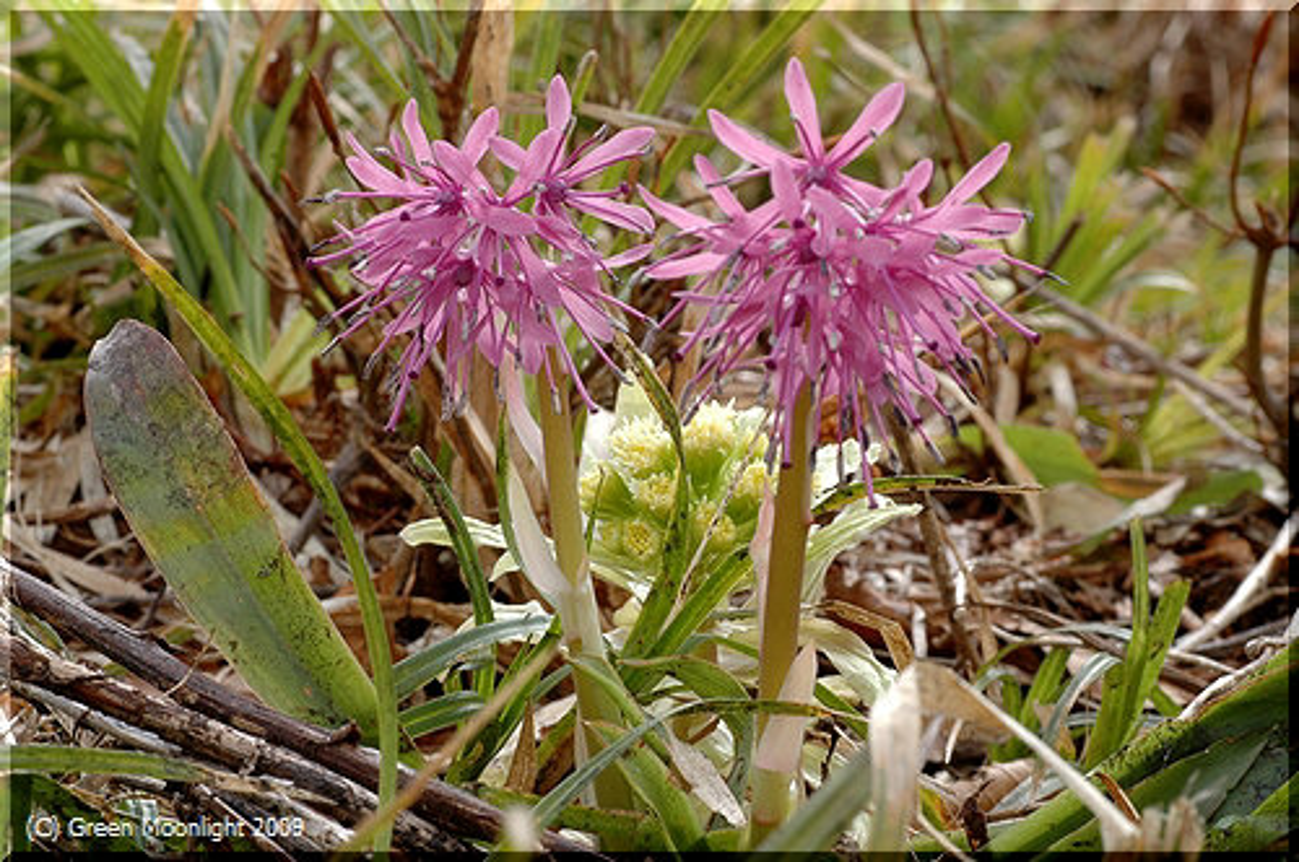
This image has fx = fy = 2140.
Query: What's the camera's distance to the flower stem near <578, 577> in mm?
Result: Maybe 355 mm.
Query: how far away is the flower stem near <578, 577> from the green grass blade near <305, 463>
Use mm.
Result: About 49 mm.
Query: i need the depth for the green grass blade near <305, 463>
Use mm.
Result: Looks like 345 mm.
